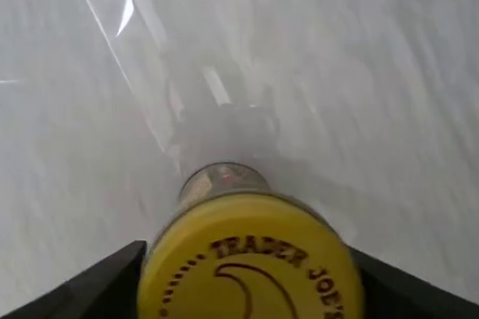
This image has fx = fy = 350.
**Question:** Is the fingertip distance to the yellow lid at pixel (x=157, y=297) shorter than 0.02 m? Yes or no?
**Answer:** No.

